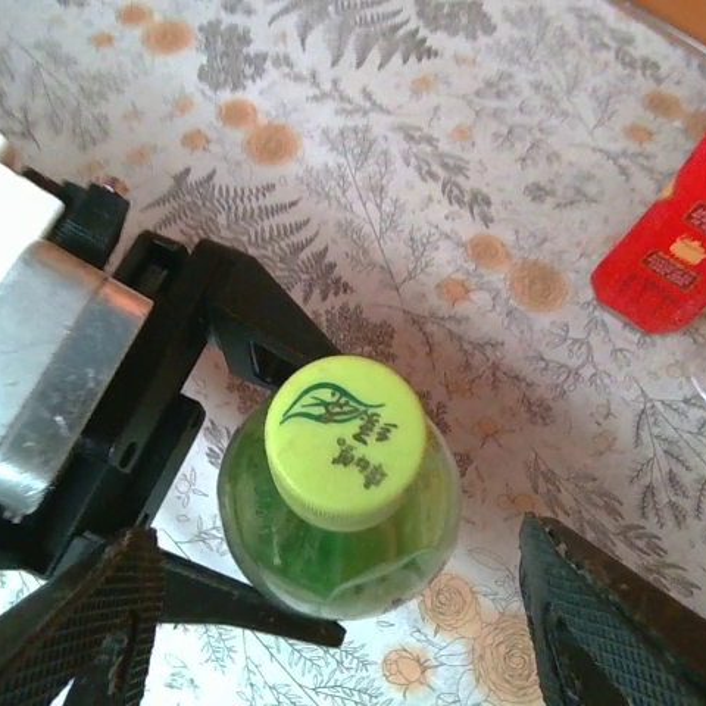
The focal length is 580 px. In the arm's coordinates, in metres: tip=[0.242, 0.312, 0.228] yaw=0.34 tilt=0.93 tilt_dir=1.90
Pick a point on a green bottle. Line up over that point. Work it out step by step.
Green bottle: pixel (341, 546)
Going straight down, the gripper lands at: (338, 571)
Gap right in the picture ~ 0.001 m
Gap up in the picture ~ 0.005 m
Picture right, in the arm's axes = (cos(yaw), sin(yaw)) = (cos(0.34), sin(0.34)) = (0.943, 0.333)
Picture up, in the arm's axes = (-sin(yaw), cos(yaw)) = (-0.333, 0.943)
Move = gap right * picture right + gap up * picture up = 0.001 * (0.943, 0.333) + 0.005 * (-0.333, 0.943) = (-0.001, 0.005) m
New position = tip + move = (0.242, 0.312) + (-0.001, 0.005) = (0.241, 0.317) m
Length of the move = sqrt((-0.001)**2 + 0.005**2) = 0.005 m
Lined up before moving (within 0.02 m)? 0.005 < 0.02, so yes
